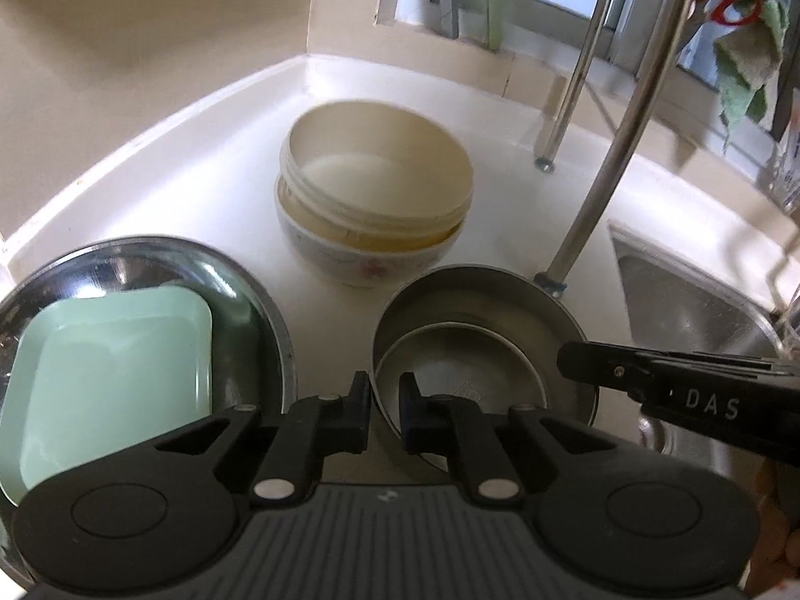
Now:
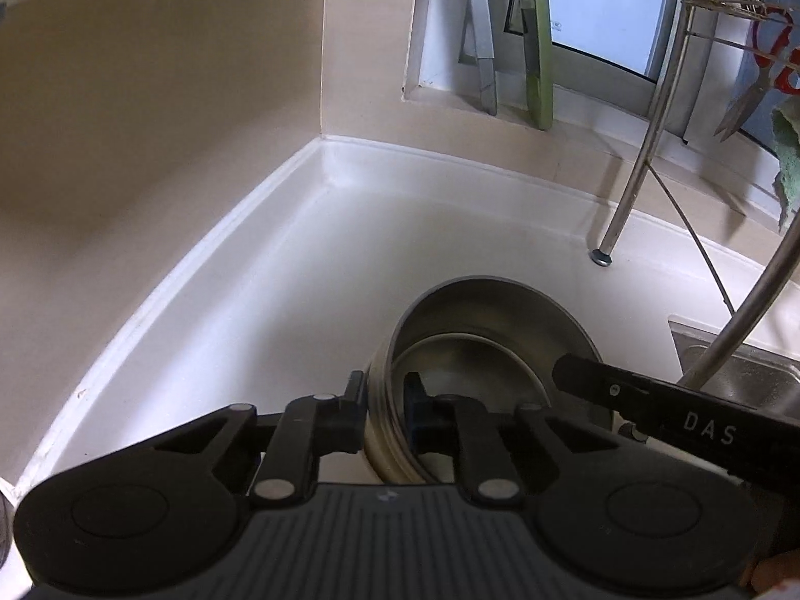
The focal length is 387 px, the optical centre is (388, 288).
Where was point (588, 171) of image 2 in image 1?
[535, 89]
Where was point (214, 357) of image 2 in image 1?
[190, 186]
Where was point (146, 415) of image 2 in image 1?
[127, 218]
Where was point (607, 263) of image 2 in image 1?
[550, 170]
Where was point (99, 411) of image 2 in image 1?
[92, 196]
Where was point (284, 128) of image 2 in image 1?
[274, 38]
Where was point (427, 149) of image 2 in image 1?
[393, 65]
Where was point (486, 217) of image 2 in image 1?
[442, 124]
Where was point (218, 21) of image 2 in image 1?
out of view
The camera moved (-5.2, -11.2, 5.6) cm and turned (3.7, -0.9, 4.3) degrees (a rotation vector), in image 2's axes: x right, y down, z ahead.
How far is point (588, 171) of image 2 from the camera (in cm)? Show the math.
Match in image 1: (535, 89)
Lens distortion: too large to triangulate
Depth: about 39.3 cm
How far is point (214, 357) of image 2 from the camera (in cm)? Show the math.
Match in image 1: (190, 186)
Lens distortion: too large to triangulate
Depth: about 26.9 cm
